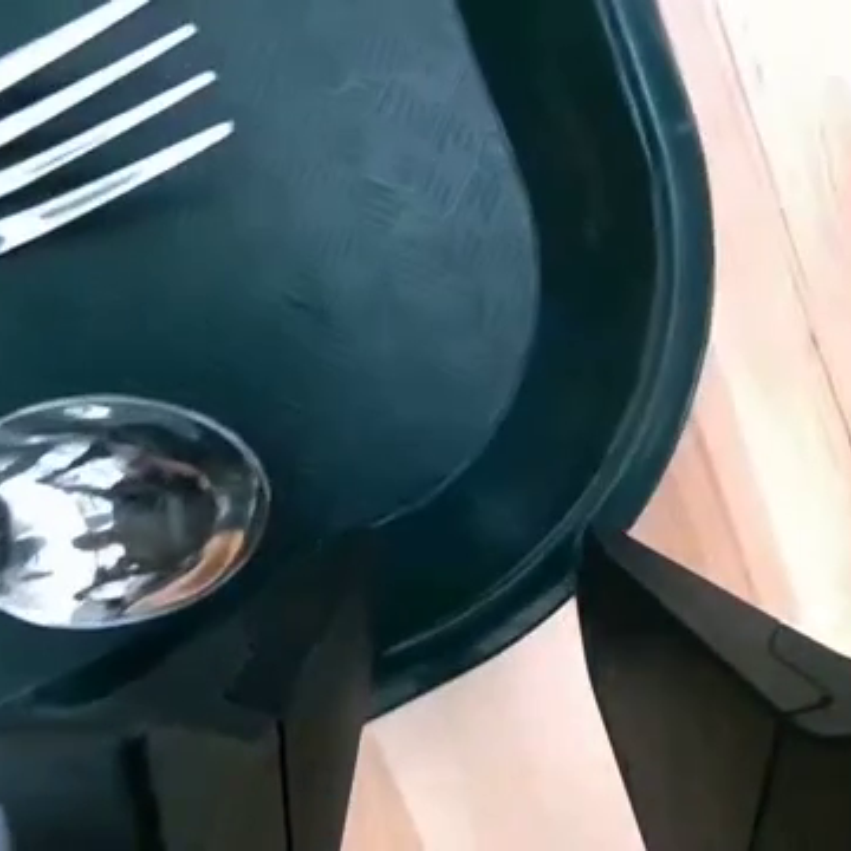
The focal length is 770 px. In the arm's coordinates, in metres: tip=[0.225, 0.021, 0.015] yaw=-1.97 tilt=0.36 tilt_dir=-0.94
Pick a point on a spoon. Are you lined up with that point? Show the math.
Spoon: at (93, 523)
Going straight down, the gripper lands at: (452, 544)
Error right in the image: about -0.053 m
Error up in the image: about 0.006 m
Image right, in the arm's axes = (cos(yaw), sin(yaw)) = (cos(-1.97), sin(-1.97)) = (-0.389, -0.921)
Image up, in the arm's axes = (-sin(yaw), cos(yaw)) = (0.921, -0.389)
Move = error right * image right + error up * image up = -0.053 * (-0.389, -0.921) + 0.006 * (0.921, -0.389) = (0.026, 0.046) m
Goal = tip + move = (0.225, 0.021) + (0.026, 0.046) = (0.251, 0.067) m
Distance to move = sqrt(0.026^2 + 0.046^2) = 0.053 m
Lined up (within 0.02 m)? 0.053 >= 0.02, so no
